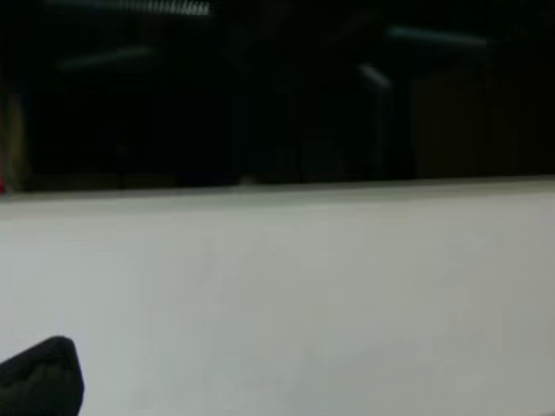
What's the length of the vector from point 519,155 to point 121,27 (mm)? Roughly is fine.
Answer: 614
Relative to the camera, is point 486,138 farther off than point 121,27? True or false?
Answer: true
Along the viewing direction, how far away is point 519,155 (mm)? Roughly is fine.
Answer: 821
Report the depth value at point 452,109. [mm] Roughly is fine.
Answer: 783
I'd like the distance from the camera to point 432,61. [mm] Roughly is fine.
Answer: 774
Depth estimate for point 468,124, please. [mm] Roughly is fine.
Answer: 793
